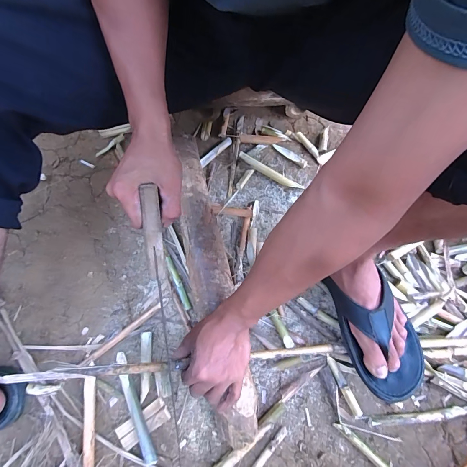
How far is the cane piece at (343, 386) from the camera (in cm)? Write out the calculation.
Opposite edges: (327, 354), (360, 417)
Actual size ≈ 11.2 cm
Size in pixels = √((360 - 327)² + (417 - 354)²) = 71 px
Focal length ≈ 300 px
Depth = focal length · actual size / size in pixels = 300 · 11.2 / 71 = 47.3 cm
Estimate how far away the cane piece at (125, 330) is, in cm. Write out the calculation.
Opposite edges: (81, 366), (160, 305)
Actual size ≈ 16.3 cm
Size in pixels = √((160 - 81)² + (366 - 305)²) = 100 px
Depth = focal length · actual size / size in pixels = 300 · 16.3 / 100 = 48.9 cm
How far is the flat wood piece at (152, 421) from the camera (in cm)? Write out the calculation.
Opposite edges: (119, 441), (166, 407)
Actual size ≈ 8.9 cm
Size in pixels = √((166 - 119)² + (441 - 407)²) = 58 px
Depth = focal length · actual size / size in pixels = 300 · 8.9 / 58 = 46.0 cm
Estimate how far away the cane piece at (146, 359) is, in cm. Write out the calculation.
Opposite edges: (145, 331), (145, 399)
Actual size ≈ 10.9 cm
Size in pixels = 399 - 331 = 68 px
Depth = focal length · actual size / size in pixels = 300 · 10.9 / 68 = 48.1 cm
